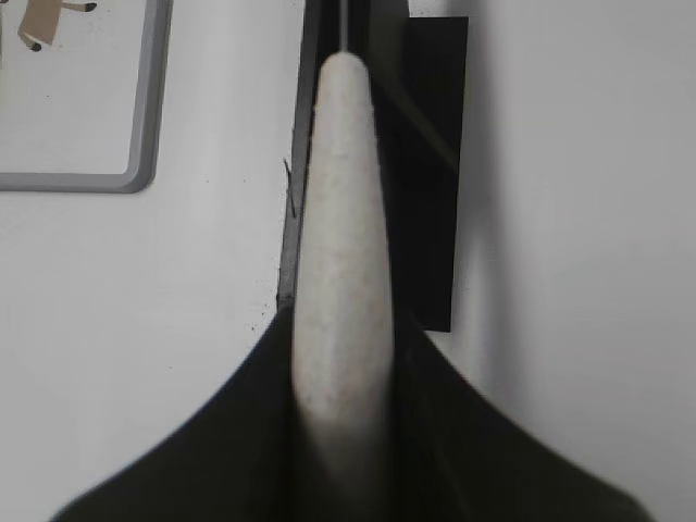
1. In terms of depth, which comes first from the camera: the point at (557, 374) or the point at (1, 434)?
point at (557, 374)
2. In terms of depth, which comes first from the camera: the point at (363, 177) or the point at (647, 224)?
point at (363, 177)
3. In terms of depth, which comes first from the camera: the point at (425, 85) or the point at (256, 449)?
point at (256, 449)
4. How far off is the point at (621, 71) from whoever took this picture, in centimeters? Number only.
25.5
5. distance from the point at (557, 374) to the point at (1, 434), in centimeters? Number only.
28.9
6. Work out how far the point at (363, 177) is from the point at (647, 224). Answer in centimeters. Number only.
19.3
